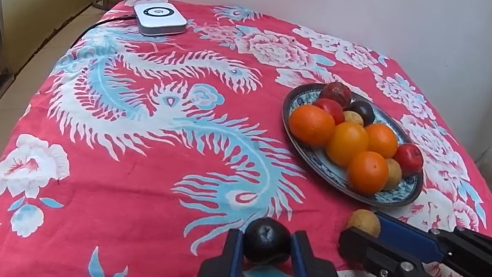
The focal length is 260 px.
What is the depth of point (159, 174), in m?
0.155
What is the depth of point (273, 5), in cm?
38.0
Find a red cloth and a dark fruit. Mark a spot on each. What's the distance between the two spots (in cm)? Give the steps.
Red cloth: pixel (104, 177), depth ≈ 14.1 cm
Dark fruit: pixel (266, 246), depth ≈ 11.7 cm
Difference across the image ≈ 10.5 cm
Depth difference = 14.1 - 11.7 = 2.4 cm
Distance = √(difference across the image² + depth difference²) = √(10.5² + 2.4²) = 10.8 cm
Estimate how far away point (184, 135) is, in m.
0.182
